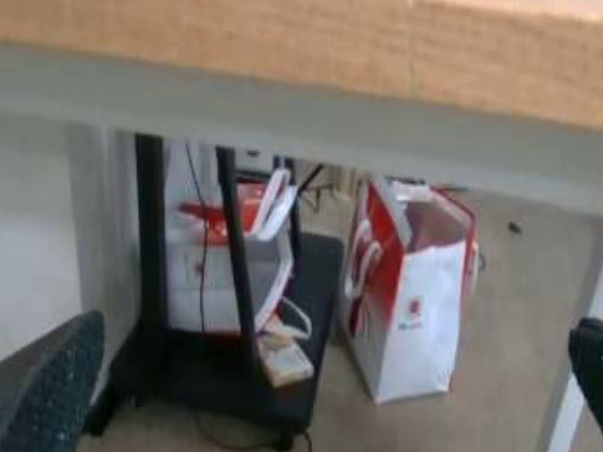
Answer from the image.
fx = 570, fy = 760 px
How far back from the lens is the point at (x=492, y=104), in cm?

Approx. 15 centimetres

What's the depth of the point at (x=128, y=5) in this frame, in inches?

Approx. 6 inches

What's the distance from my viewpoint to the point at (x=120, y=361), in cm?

Approx. 118 centimetres

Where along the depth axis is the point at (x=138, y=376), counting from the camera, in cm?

Approx. 116 centimetres

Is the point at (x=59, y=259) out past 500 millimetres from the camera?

Yes

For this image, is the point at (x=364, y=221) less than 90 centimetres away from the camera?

No

